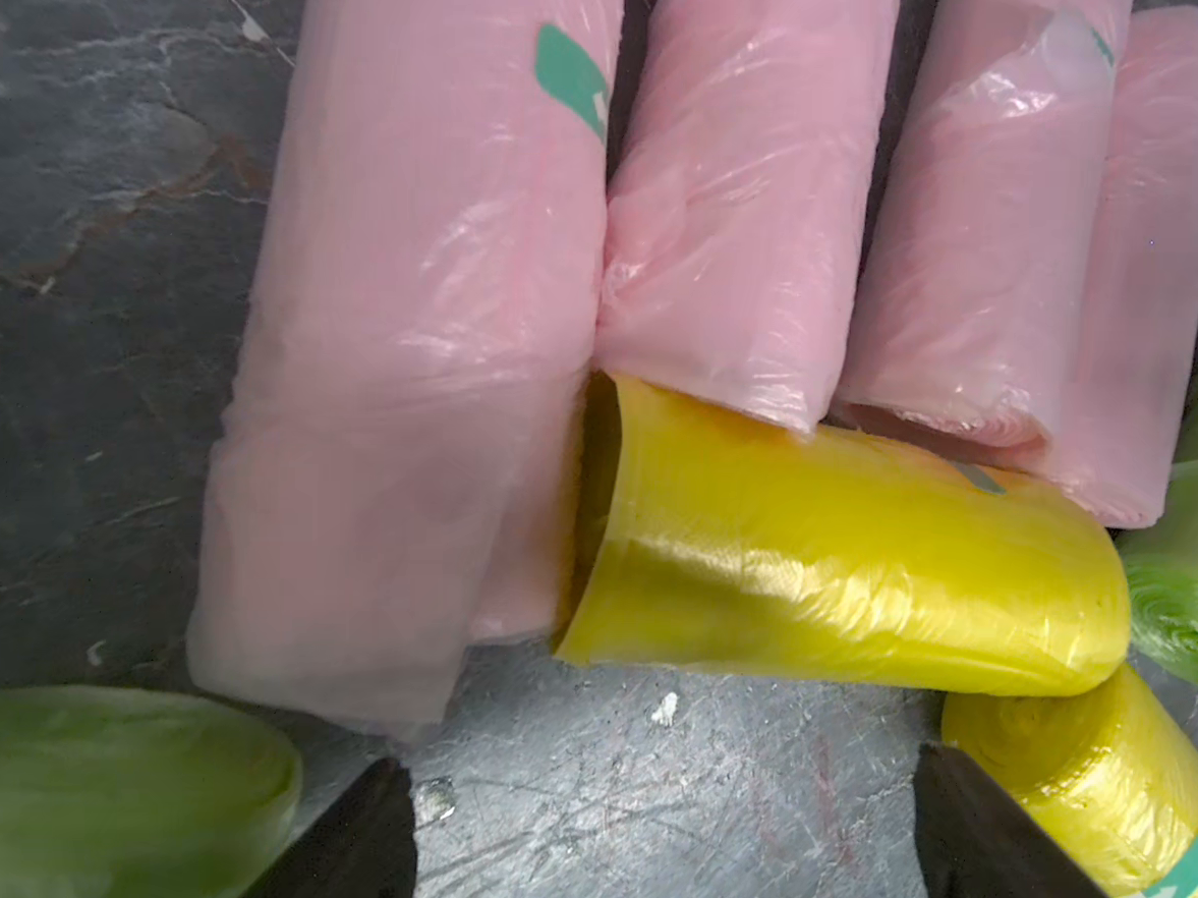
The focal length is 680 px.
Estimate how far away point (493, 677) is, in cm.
13.7
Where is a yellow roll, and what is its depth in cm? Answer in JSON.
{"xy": [830, 556], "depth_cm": 11.6}
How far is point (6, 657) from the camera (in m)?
0.11
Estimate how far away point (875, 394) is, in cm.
15.0
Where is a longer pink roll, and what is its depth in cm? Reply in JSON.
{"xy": [422, 297], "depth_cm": 9.3}
